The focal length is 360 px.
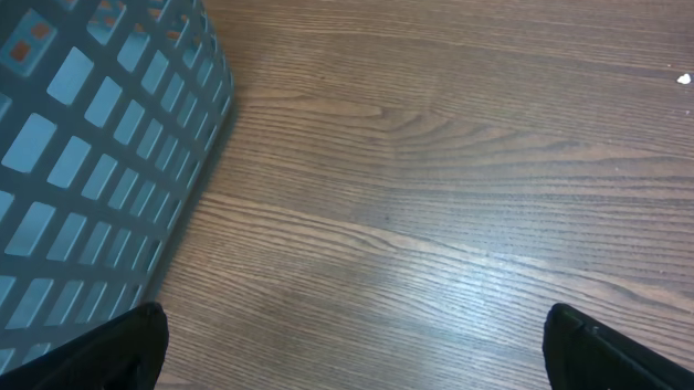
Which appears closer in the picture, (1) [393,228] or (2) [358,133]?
(1) [393,228]

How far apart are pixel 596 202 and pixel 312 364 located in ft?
0.93

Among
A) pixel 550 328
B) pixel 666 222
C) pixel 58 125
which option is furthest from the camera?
pixel 666 222

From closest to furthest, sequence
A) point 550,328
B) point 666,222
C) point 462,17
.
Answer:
point 550,328
point 666,222
point 462,17

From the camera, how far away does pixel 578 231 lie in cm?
30.5

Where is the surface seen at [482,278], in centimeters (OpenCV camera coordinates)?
(11.4, 7.1, 30.1)

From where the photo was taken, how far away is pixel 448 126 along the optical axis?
349 mm

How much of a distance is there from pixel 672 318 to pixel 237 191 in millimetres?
385

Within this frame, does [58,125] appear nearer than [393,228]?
Yes

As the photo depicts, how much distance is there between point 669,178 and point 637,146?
1.47 inches

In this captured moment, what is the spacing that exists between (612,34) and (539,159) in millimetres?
165

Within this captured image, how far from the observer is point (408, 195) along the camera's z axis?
33.1 cm

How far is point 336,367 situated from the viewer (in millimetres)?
292

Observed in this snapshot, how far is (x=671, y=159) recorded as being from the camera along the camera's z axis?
0.32m

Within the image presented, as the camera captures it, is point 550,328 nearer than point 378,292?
Yes

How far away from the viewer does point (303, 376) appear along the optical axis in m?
0.29

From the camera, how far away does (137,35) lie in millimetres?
203

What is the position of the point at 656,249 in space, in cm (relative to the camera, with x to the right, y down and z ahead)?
(25.9, 4.5, 29.4)

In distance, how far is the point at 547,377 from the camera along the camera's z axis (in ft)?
0.27

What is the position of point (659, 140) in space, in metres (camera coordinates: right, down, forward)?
(0.286, -0.050, 0.322)

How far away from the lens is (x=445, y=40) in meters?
0.38

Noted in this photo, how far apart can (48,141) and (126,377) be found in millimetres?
145

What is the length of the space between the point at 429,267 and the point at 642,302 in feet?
0.56
